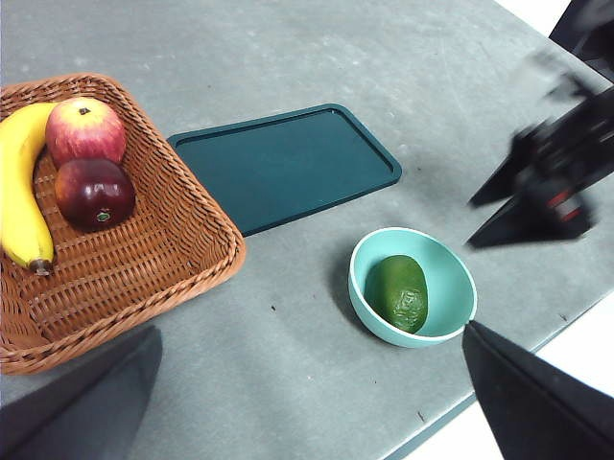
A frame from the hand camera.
Q1. Suppose a toy car drives from the banana straight to the photo's left side. Does it have to cross the middle of the photo?
1: no
2: yes
A1. 1: no

Q2. To line up the gripper with the banana, which way, right or left, should the gripper be moved in the camera's view?
1: left
2: right
A2. 1: left

Q3. If the gripper's lateral error is its position minus the avocado's, with rightward positive in the camera view, is that error positive or negative?
1: negative
2: positive
A3. 1: negative

Q4. If the image were rotated 180 degrees in its own plane, which side of the avocado would the red apple be on, left or right?
1: left
2: right
A4. 2: right

